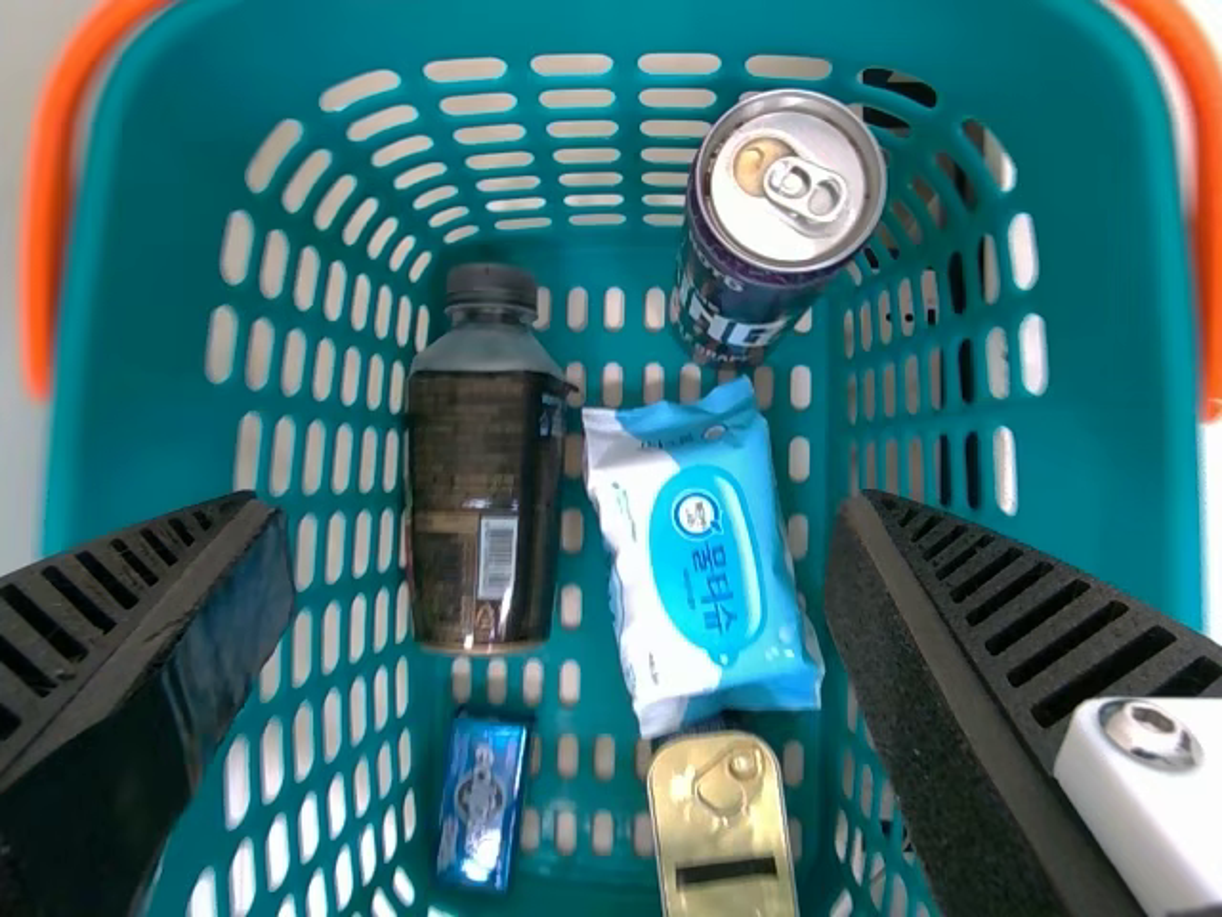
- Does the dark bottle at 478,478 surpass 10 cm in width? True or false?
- false
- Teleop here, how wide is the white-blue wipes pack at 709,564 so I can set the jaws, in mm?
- I'd estimate 73 mm.
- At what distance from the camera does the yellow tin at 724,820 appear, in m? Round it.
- 0.31 m from the camera.
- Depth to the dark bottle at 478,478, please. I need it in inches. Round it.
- Somewhere near 12 in.
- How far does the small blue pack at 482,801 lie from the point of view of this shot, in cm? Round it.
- Around 34 cm.
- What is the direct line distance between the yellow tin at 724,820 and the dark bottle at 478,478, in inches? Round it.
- Close to 7 in.
